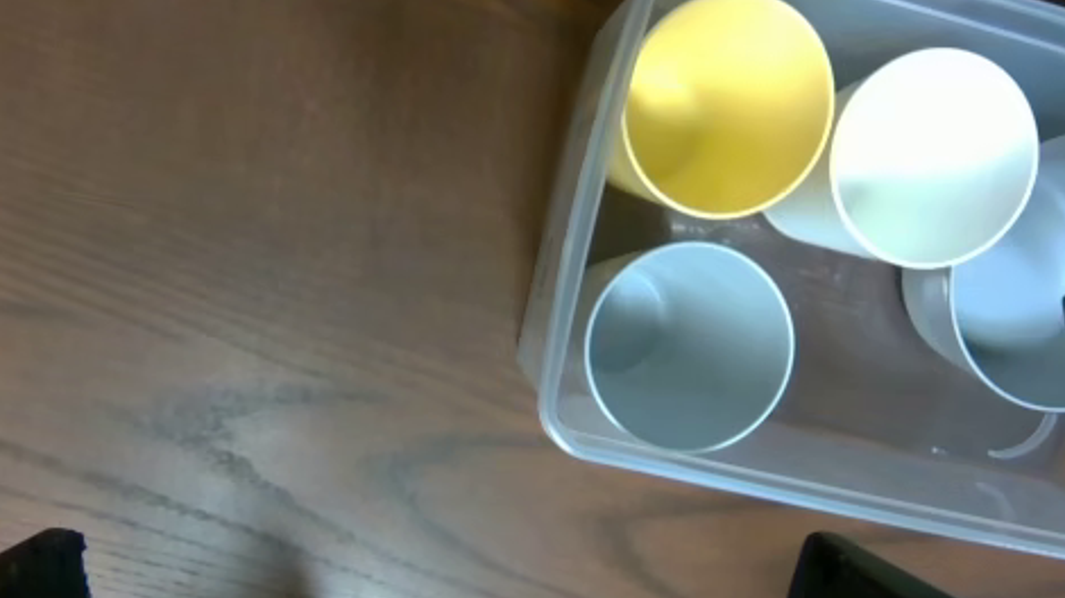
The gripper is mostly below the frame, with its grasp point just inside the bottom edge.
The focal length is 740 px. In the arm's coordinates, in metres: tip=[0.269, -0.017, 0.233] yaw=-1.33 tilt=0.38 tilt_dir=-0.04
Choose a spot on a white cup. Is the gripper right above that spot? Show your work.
White cup: pixel (909, 198)
Going straight down, the gripper lands at: (368, 335)
Error right in the picture ≈ 0.201 m
Error up in the picture ≈ 0.061 m
Picture right, in the arm's axes = (cos(yaw), sin(yaw)) = (cos(-1.33), sin(-1.33)) = (0.238, -0.971)
Picture up, in the arm's axes = (-sin(yaw), cos(yaw)) = (0.971, 0.238)
Move = error right × picture right + error up × picture up = 0.201 × (0.238, -0.971) + 0.061 × (0.971, 0.238) = (0.107, -0.181) m
Goal = tip + move = (0.269, -0.017) + (0.107, -0.181) = (0.376, -0.198) m
Length of the move = √(0.107² + (-0.181)²) = 0.210 m
Lined up (within 0.02 m)? 0.210 ≥ 0.02, so no
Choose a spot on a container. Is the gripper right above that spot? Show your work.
Container: pixel (889, 445)
Going straight down, the gripper lands at: (368, 335)
Error right in the picture ≈ 0.259 m
Error up in the picture ≈ -0.056 m
Picture right, in the arm's axes = (cos(yaw), sin(yaw)) = (cos(-1.33), sin(-1.33)) = (0.238, -0.971)
Picture up, in the arm's axes = (-sin(yaw), cos(yaw)) = (0.971, 0.238)
Move = error right × picture right + error up × picture up = 0.259 × (0.238, -0.971) + (-0.056) × (0.971, 0.238) = (0.007, -0.265) m
Goal = tip + move = (0.269, -0.017) + (0.007, -0.265) = (0.276, -0.282) m
Length of the move = √(0.007² + (-0.265)²) = 0.265 m
Lined up (within 0.02 m)? 0.265 ≥ 0.02, so no
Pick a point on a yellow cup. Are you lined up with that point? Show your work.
Yellow cup: pixel (733, 94)
Going straight down, the gripper lands at: (368, 335)
Error right in the picture ≈ 0.144 m
Error up in the picture ≈ 0.103 m
Picture right, in the arm's axes = (cos(yaw), sin(yaw)) = (cos(-1.33), sin(-1.33)) = (0.238, -0.971)
Picture up, in the arm's axes = (-sin(yaw), cos(yaw)) = (0.971, 0.238)
Move = error right × picture right + error up × picture up = 0.144 × (0.238, -0.971) + 0.103 × (0.971, 0.238) = (0.134, -0.115) m
Goal = tip + move = (0.269, -0.017) + (0.134, -0.115) = (0.403, -0.132) m
Length of the move = √(0.134² + (-0.115)²) = 0.177 m
Lined up (within 0.02 m)? 0.177 ≥ 0.02, so no
